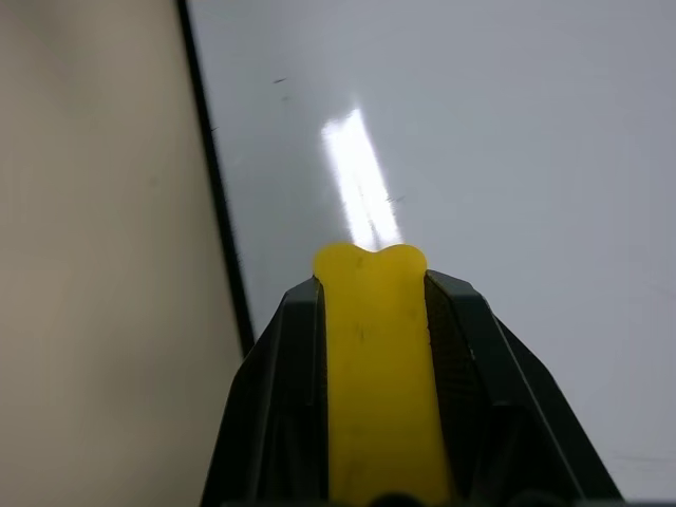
How far is the spot seen at (375, 370) to the point at (448, 280)?
=> Approximately 2.5 centimeters
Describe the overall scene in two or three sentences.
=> A gripper with dark jaws reaches up from the bottom of the view with a long yellow object between them. Beyond it is a smooth, pale grey-white surface with a bright reflection of light. A dark strip separates that surface from a blurry beige area on the left.
Let me know how far beyond the point at (388, 376) the point at (278, 244) sits along the viewing direction.
=> Approximately 3.5 centimeters
Identify the one closer to the camera: the point at (258, 392) or the point at (385, 266).
=> The point at (258, 392)
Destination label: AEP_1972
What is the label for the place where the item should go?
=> AEP_1972
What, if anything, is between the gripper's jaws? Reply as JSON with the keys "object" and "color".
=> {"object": "long object with two rounded bumps at its far end", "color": "yellow"}
Where along the depth axis is the spot seen at (375, 370), counting from the camera?
=> Approximately 8.5 centimeters
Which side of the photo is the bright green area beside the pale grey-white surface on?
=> The area beside it is beige rather than bright green, and it is on the left.
